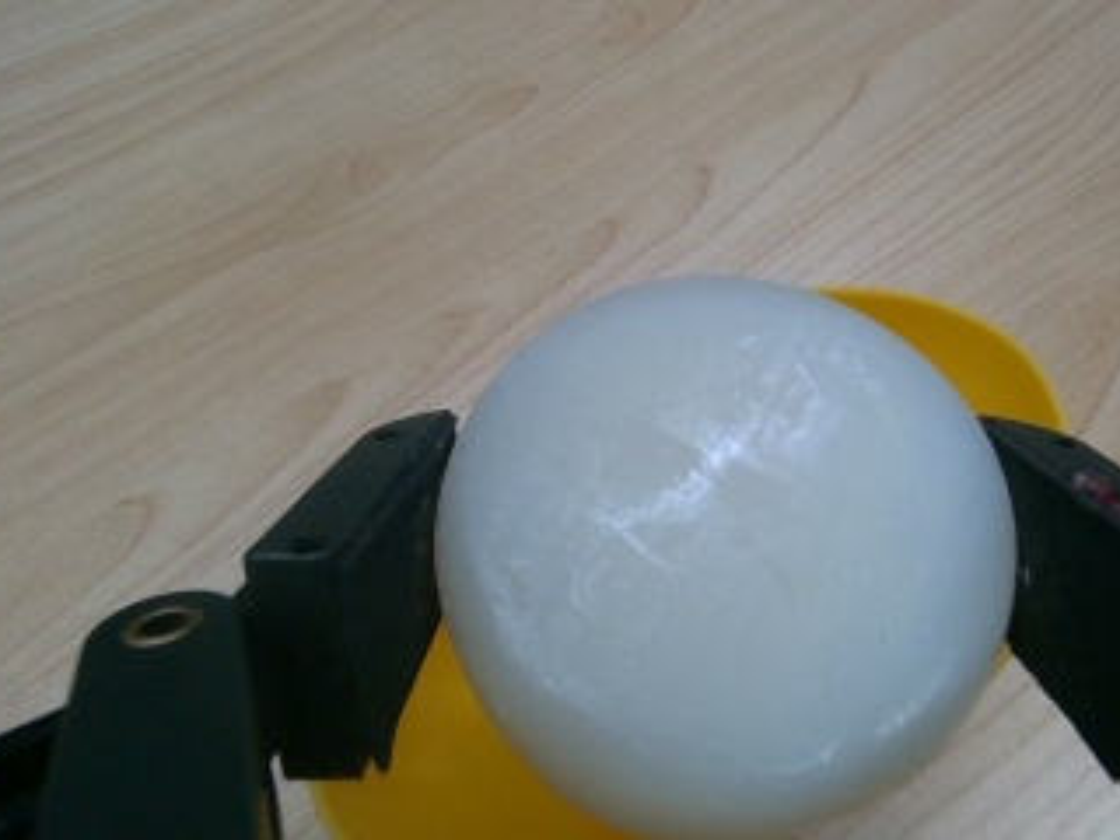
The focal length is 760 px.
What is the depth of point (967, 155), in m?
0.222
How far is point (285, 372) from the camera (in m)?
0.189
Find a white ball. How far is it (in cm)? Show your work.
Pixel: (726, 523)
Opposite edges: (439, 556), (1013, 556)
Apparent size = 1013 - 439 = 574 px
Actual size ≈ 6.1 cm
Depth = focal length * actual size / apparent size = 760 * 6.1 / 574 = 8.1 cm
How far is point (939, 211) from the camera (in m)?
0.212
